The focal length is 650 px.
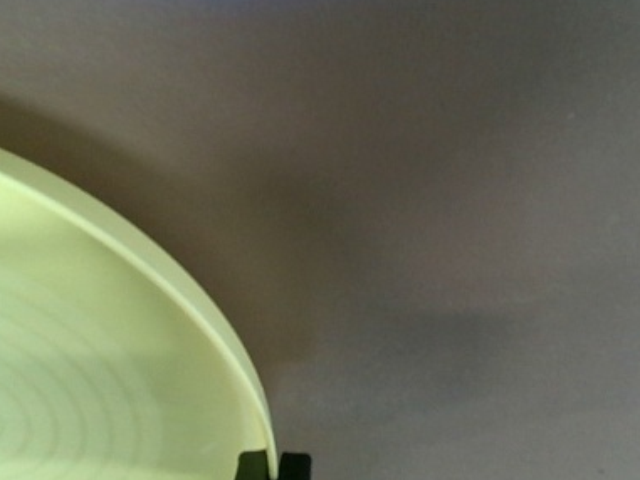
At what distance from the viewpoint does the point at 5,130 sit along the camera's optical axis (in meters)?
0.121

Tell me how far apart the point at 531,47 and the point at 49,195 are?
9.0 centimetres

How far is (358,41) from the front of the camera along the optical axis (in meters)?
0.113

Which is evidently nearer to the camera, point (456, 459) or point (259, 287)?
point (259, 287)

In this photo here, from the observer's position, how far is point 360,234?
0.137 m

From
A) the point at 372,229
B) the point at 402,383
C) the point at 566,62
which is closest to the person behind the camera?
the point at 566,62

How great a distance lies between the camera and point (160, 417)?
163 mm

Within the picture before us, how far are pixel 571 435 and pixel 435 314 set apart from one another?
63 millimetres

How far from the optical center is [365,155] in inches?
4.96

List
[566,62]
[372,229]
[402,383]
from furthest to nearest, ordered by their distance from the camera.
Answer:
[402,383] > [372,229] > [566,62]

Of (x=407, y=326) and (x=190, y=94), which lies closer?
(x=190, y=94)

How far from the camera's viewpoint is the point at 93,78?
0.116m

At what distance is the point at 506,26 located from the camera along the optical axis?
112 mm

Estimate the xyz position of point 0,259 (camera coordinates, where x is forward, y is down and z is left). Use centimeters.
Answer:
(13.5, 0.4, 6.6)

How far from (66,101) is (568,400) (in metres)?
0.140

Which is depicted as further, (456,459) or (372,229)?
(456,459)

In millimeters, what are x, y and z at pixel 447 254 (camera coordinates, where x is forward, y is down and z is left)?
(140, 3, -28)

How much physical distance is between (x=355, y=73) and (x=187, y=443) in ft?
0.350

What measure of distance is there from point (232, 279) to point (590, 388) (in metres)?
0.097

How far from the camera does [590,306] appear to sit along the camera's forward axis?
0.150 m

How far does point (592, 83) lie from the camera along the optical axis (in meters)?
0.118

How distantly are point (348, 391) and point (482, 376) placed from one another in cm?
3.4

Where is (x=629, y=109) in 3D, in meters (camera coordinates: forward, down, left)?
(0.121, -0.024, -0.058)
